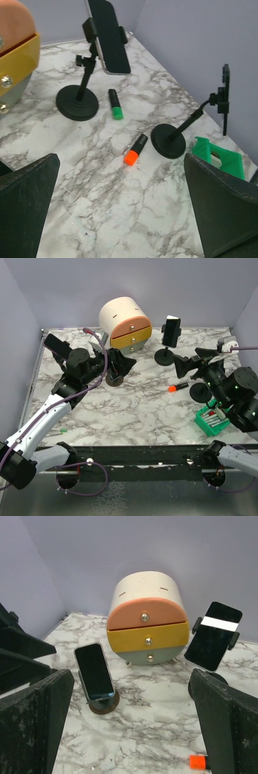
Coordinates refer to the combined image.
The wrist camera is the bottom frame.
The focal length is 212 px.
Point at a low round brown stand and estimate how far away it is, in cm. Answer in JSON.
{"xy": [104, 705], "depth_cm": 60.1}
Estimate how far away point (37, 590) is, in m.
0.881
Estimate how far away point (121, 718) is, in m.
0.578
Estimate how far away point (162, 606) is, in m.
0.530
